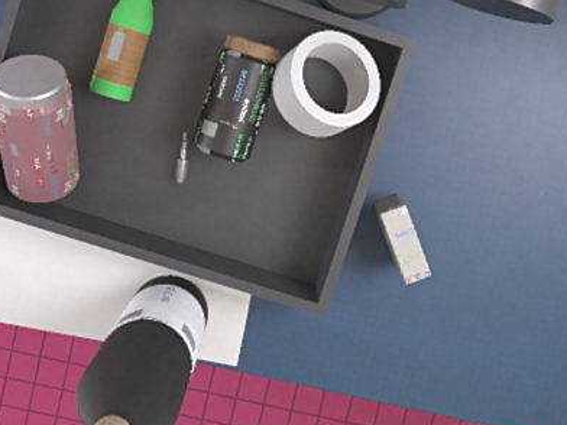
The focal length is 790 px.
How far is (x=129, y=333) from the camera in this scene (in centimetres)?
71.0

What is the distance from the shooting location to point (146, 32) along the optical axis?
81.8 cm

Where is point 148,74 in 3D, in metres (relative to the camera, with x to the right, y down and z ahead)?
(-0.148, -0.151, 0.855)

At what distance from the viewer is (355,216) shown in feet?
2.659

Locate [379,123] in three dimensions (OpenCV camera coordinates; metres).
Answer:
(0.098, -0.090, 0.793)

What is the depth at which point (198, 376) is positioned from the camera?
1.690 m

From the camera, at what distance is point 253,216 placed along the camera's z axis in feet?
2.900

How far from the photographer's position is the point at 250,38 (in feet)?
2.781

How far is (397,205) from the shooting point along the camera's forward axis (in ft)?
2.681

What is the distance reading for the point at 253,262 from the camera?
893 mm

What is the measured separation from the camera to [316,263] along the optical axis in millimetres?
894

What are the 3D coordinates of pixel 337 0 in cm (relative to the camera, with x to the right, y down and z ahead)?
(5.7, -22.3, 81.0)
